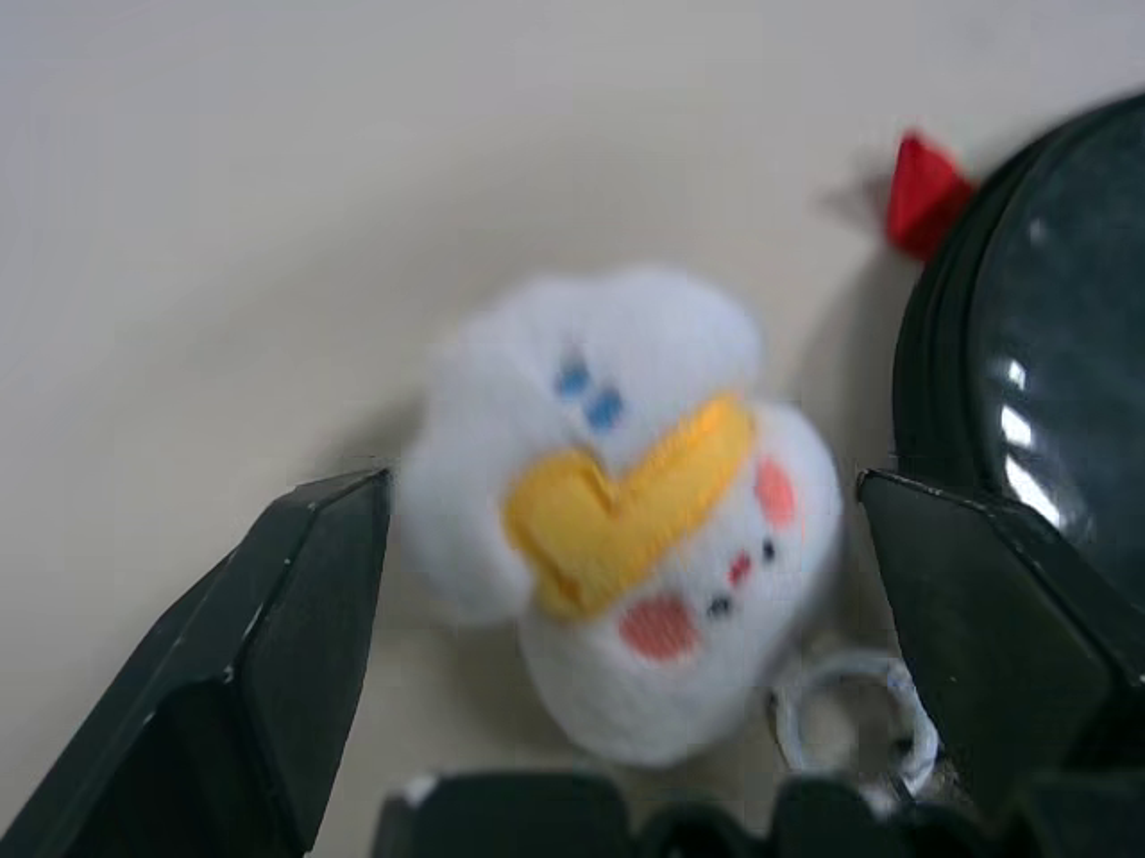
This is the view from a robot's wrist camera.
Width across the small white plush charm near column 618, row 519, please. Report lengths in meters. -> about 0.066 m
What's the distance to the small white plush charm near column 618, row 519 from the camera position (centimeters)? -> about 9.4 cm
